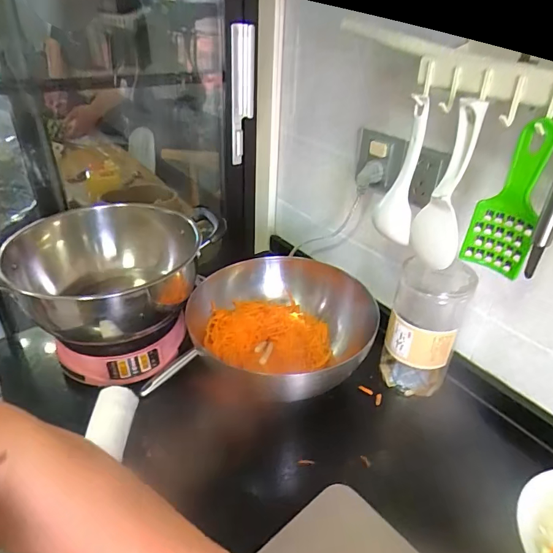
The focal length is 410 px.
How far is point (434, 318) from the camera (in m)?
0.56
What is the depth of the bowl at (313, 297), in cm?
63.1
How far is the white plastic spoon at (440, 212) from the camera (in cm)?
47.8
